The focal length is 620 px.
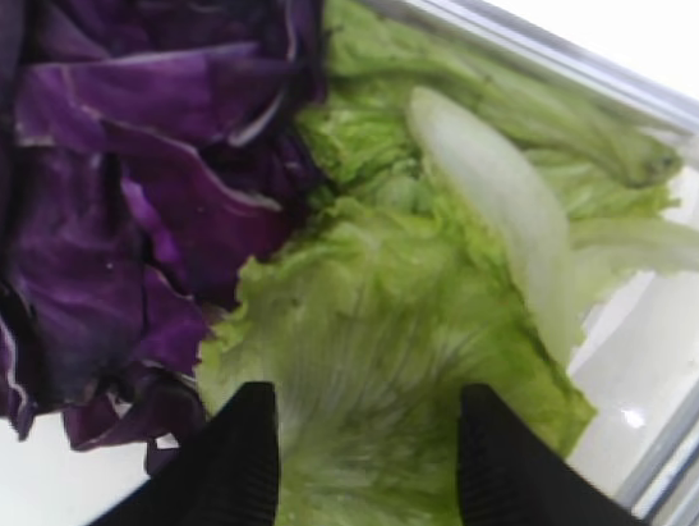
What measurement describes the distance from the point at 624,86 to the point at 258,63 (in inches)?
2.54

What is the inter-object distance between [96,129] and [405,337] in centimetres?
7.0

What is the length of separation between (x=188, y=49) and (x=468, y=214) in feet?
0.194

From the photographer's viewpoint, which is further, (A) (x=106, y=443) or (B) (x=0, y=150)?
(A) (x=106, y=443)

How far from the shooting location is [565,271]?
0.377 ft

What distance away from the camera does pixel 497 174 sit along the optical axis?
108mm

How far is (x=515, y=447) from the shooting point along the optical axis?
91 millimetres

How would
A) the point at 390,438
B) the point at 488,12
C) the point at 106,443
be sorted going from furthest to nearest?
the point at 106,443, the point at 390,438, the point at 488,12

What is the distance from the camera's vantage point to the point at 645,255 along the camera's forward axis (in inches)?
4.56

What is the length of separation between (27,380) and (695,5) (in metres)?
0.166

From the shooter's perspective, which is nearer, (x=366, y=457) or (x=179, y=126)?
(x=179, y=126)

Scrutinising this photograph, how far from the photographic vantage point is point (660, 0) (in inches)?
4.90

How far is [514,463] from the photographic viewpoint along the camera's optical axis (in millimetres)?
86

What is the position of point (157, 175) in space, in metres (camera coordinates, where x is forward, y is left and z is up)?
(0.121, 0.037, 0.017)

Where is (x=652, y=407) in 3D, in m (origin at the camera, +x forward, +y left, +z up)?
(0.151, -0.074, -0.035)

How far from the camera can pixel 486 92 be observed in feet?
0.356

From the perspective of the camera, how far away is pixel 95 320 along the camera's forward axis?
0.485 feet

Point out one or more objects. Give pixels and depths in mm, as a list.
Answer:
- crinkly lettuce [392,318]: 121 mm
